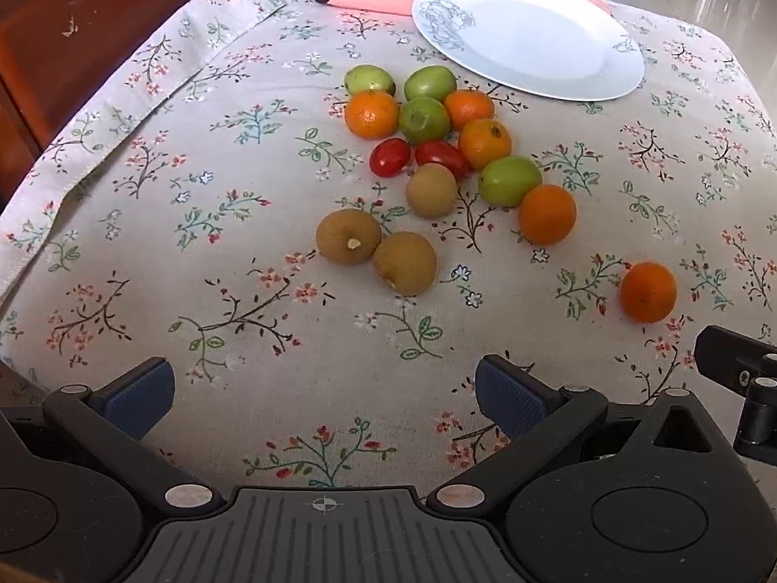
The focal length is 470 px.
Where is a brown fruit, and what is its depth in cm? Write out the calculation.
Position in the image: (348, 236)
Opposite edges: (315, 237), (381, 237)
Apparent size = 381 - 315 = 66 px
True size ≈ 3.1 cm
Distance from the camera = focal length * true size / apparent size = 470 * 3.1 / 66 = 22.1 cm
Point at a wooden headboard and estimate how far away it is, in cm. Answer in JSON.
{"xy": [19, 25], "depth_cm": 23.5}
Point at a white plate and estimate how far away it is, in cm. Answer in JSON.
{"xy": [530, 36], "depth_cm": 33.9}
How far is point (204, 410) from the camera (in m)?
0.188
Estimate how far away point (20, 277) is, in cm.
24.1
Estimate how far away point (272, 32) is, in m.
0.381
